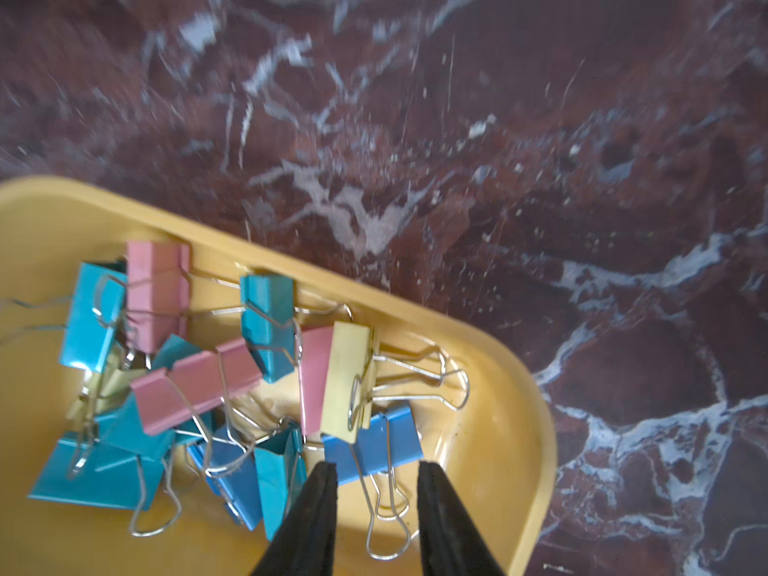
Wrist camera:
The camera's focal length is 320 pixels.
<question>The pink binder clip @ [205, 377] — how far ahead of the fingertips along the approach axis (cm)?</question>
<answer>Approx. 5.8 centimetres.</answer>
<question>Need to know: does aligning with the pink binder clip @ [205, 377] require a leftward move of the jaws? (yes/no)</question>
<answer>Yes.</answer>
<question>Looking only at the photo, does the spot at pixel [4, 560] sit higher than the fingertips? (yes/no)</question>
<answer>No.</answer>
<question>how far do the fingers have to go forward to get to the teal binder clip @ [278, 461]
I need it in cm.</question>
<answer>Approx. 4.5 centimetres.</answer>
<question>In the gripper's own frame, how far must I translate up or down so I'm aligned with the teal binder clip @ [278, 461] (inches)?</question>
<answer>Down 2.1 inches.</answer>
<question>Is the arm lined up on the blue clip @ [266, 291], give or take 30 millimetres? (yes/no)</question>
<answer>No.</answer>
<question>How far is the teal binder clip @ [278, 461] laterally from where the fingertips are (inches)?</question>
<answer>Left 1.9 inches.</answer>
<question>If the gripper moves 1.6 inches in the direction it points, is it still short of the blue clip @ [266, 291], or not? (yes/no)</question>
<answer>Yes.</answer>
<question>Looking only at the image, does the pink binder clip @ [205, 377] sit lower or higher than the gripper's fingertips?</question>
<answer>Higher.</answer>
